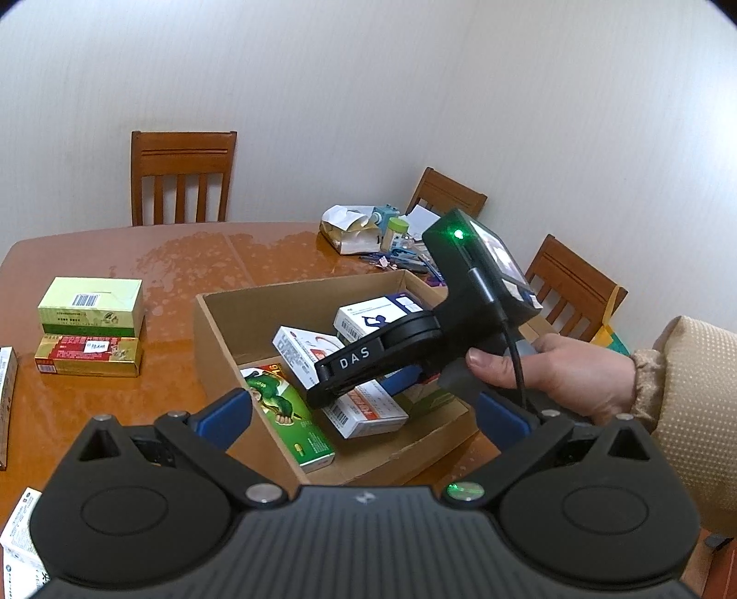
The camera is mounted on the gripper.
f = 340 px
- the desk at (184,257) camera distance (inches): 20.0
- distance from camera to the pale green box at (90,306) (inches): 10.8
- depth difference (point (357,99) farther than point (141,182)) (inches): 11.4
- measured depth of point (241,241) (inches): 23.9
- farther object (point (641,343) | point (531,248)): point (531,248)
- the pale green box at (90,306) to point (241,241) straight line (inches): 14.2
